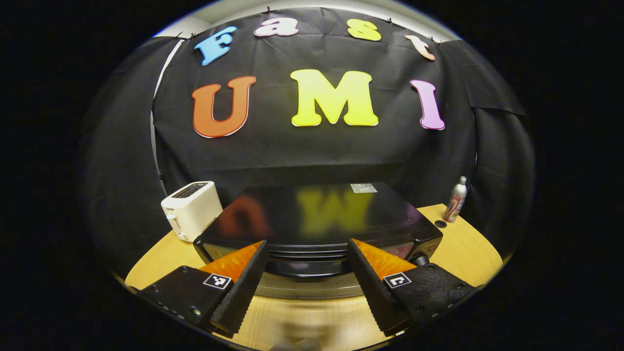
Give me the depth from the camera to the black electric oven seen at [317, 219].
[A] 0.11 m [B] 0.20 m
B
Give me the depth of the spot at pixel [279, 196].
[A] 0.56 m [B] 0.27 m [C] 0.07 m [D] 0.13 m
B
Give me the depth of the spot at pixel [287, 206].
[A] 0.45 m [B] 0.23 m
B
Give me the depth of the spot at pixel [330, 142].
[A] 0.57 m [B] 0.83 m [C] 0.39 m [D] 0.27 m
A
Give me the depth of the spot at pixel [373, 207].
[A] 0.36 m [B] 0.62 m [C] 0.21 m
C
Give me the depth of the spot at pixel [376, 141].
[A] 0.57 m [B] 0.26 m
A
